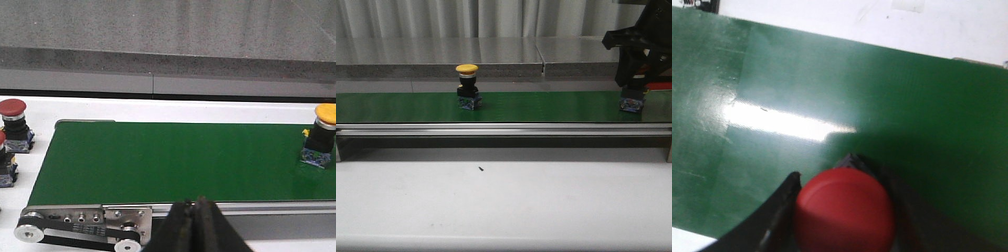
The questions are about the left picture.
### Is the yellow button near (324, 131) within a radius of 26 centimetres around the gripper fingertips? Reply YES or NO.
NO

